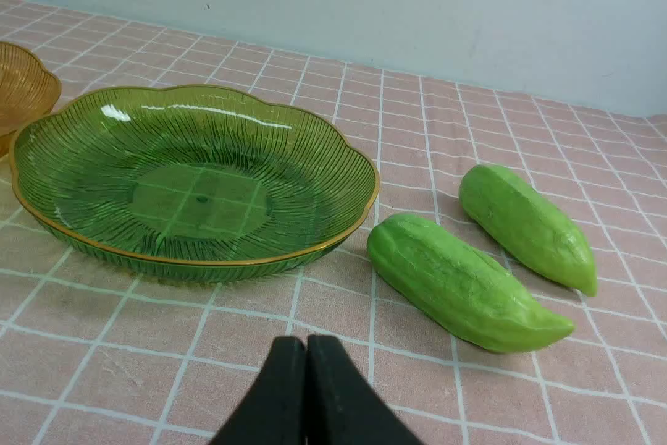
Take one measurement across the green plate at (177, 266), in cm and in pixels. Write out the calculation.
Actual size ~ 23.4 cm
Edge pixels: (12, 179), (379, 187)
Size in the image = sqrt((379 - 12)**2 + (187 - 179)**2) = 367 px
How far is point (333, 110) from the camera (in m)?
0.595
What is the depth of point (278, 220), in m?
0.406
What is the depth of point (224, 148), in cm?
46.7
